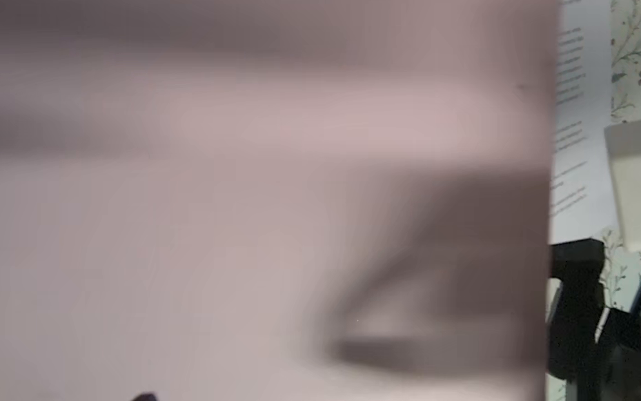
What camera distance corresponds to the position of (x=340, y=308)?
0.165m

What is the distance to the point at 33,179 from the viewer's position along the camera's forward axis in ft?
0.502

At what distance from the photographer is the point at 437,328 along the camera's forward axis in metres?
0.170

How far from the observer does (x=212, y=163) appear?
0.491ft

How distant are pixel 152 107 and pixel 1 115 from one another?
4.2 centimetres

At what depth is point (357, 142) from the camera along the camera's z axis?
5.70 inches

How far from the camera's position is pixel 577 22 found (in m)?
0.300

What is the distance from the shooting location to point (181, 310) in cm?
16.3

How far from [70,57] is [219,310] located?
3.34 inches

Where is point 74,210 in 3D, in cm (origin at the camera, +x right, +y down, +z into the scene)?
(-7.3, 0.2, 15.5)

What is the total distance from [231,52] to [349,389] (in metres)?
0.116

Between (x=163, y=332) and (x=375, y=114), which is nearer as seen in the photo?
(x=375, y=114)

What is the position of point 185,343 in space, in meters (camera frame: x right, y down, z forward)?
(-0.042, 0.043, 0.165)

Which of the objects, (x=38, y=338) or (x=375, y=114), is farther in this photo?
(x=38, y=338)

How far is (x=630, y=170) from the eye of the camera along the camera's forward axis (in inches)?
4.36

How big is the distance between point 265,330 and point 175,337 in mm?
28

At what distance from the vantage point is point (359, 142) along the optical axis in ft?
0.475

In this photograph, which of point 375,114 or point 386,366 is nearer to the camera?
point 375,114

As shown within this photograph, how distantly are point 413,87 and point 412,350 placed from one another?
0.296 ft

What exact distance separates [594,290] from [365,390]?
112mm

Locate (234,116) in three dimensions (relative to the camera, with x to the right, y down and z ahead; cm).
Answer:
(-2.5, -2.4, 14.5)
